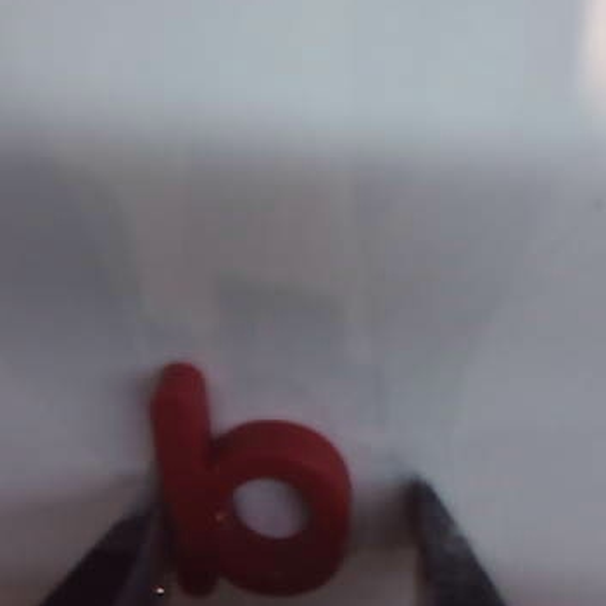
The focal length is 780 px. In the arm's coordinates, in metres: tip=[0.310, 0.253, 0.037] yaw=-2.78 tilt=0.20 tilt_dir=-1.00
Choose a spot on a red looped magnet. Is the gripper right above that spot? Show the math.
Red looped magnet: pixel (244, 494)
Going straight down, the gripper lands at: (293, 501)
Offset right in the picture ~ -0.006 m
Offset up in the picture ~ 0.002 m
Picture right, in the arm's axes = (cos(yaw), sin(yaw)) = (cos(-2.78), sin(-2.78)) = (-0.935, -0.354)
Picture up, in the arm's axes = (-sin(yaw), cos(yaw)) = (0.354, -0.935)
Move = offset right * picture right + offset up * picture up = -0.006 * (-0.935, -0.354) + 0.002 * (0.354, -0.935) = (0.006, 0.000) m
Target = tip + move = (0.310, 0.253) + (0.006, 0.000) = (0.316, 0.253) m
Length of the move = sqrt(0.006**2 + 0.000**2) = 0.006 m
Lined up (within 0.02 m)? 0.006 < 0.02, so yes
